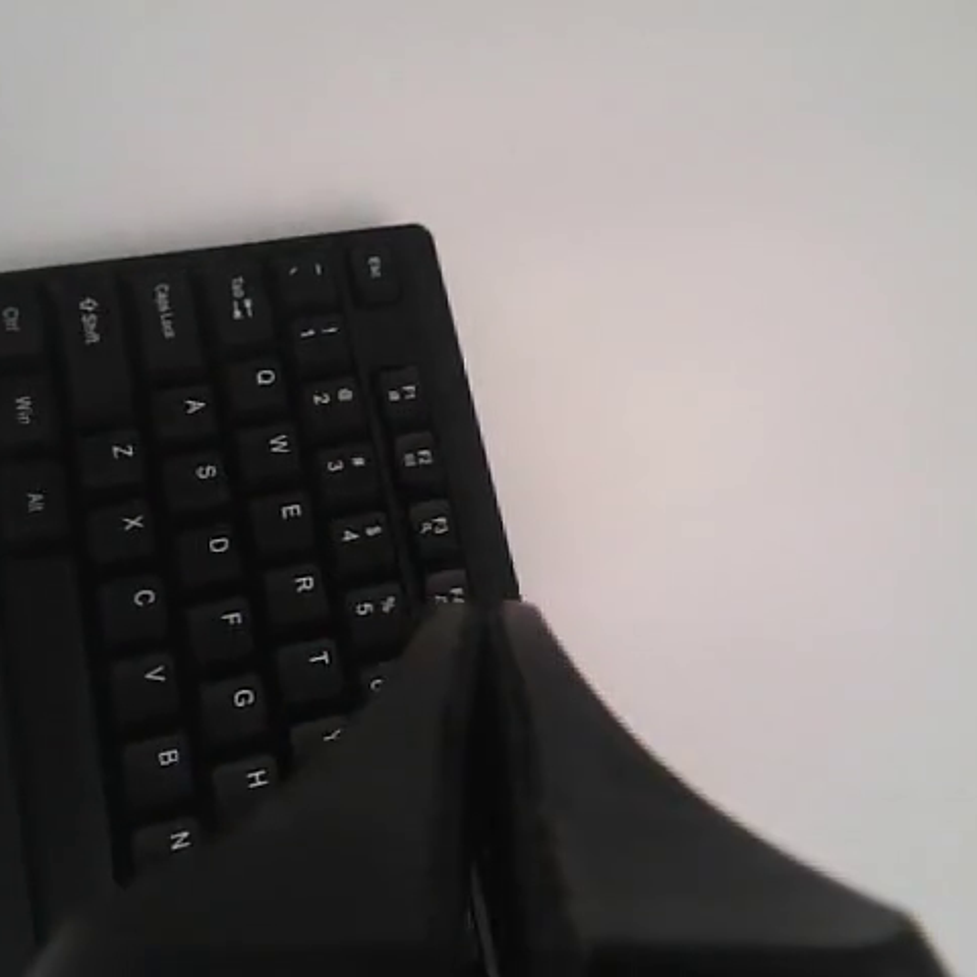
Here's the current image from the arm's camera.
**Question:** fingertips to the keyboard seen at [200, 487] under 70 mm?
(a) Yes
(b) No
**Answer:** (b) No

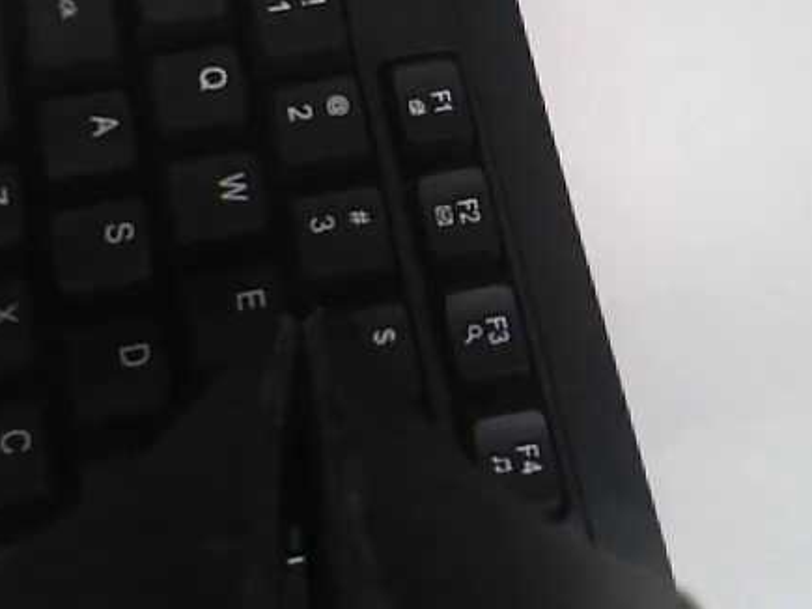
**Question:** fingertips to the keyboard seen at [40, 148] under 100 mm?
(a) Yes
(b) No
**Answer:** (a) Yes

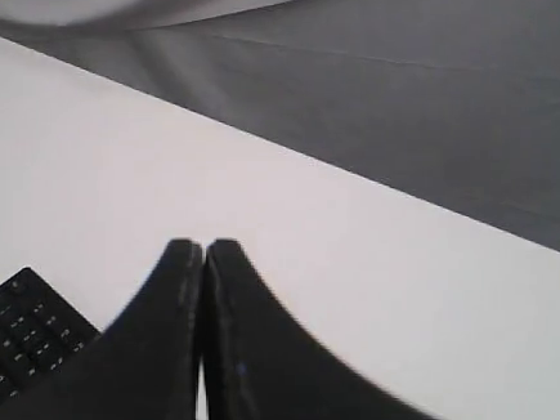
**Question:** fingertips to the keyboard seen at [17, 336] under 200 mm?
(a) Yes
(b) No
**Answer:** (b) No

